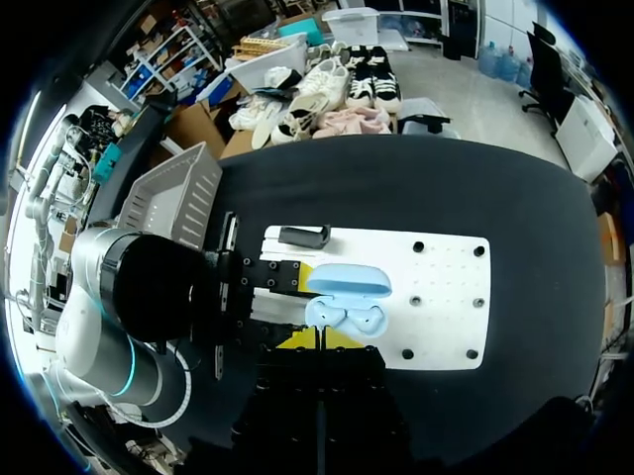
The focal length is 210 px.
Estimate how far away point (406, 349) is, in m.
0.194
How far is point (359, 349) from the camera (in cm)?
8.7
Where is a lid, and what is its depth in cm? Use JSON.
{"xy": [331, 279], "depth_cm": 11.0}
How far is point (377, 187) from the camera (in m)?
0.268
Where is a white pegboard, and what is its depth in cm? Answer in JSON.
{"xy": [443, 327], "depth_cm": 19.2}
